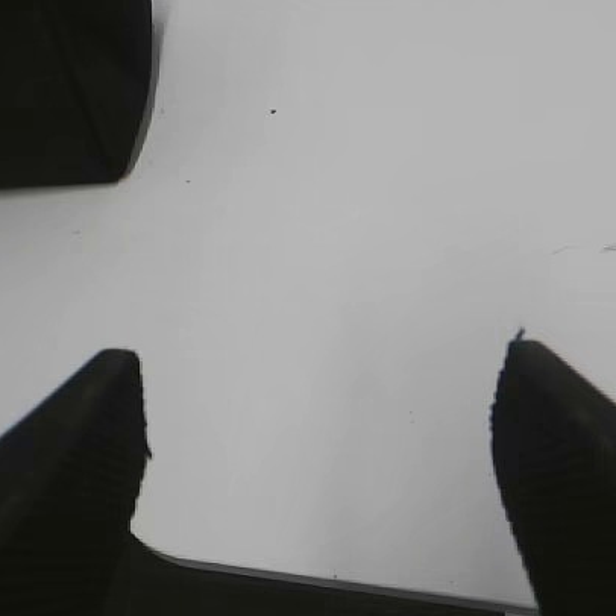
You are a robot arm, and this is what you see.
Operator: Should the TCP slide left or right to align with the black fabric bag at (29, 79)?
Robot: Left, as far as I can tell.
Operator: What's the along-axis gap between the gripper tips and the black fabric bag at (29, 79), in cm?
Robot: 26.9 cm along the approach axis.
